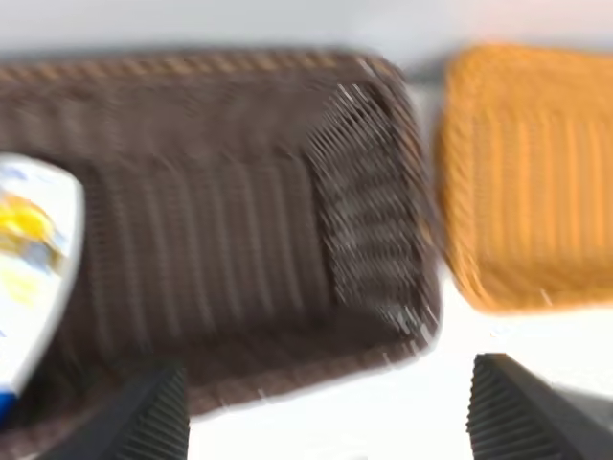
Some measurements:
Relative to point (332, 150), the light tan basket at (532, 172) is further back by 9cm.
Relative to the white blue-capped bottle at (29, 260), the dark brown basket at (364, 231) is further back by 7cm.
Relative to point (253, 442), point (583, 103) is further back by 7cm.
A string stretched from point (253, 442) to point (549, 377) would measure 26cm.
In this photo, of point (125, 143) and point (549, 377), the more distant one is point (549, 377).
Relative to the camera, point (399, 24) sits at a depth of 38cm.
